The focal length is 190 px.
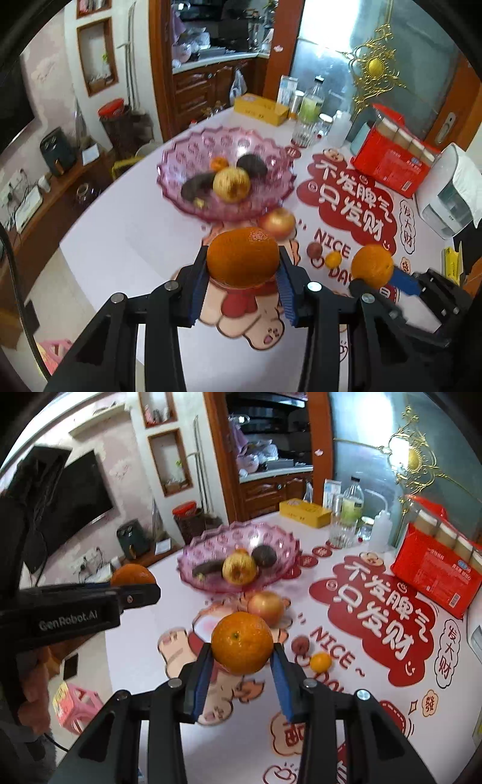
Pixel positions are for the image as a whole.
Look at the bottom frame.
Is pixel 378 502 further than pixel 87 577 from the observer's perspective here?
No

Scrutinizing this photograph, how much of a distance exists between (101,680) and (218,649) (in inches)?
61.74

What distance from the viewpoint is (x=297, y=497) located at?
1.604 meters

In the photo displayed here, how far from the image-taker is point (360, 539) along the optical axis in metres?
0.479

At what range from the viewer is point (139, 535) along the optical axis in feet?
4.129

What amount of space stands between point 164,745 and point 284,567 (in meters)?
0.371

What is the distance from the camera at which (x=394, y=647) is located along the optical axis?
25.2 centimetres

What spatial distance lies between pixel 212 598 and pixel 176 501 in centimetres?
142.0

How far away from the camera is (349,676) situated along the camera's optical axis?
0.243 meters

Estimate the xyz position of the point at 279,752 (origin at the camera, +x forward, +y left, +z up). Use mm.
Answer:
(187, -52, -210)

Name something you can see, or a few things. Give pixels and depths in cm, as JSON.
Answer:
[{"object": "little tangerine", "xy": [320, 662], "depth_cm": 24.7}, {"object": "small dark-red fruit", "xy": [300, 644], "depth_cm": 27.1}, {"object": "red apple", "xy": [266, 607], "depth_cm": 29.5}]

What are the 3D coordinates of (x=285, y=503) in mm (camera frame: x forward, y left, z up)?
(613, -167, 361)

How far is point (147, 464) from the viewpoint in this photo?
3.485ft

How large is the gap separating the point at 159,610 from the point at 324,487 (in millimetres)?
693

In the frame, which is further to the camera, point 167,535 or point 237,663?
point 167,535

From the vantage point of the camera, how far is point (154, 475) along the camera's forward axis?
1.157 metres

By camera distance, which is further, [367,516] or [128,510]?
[128,510]

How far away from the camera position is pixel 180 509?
1250mm
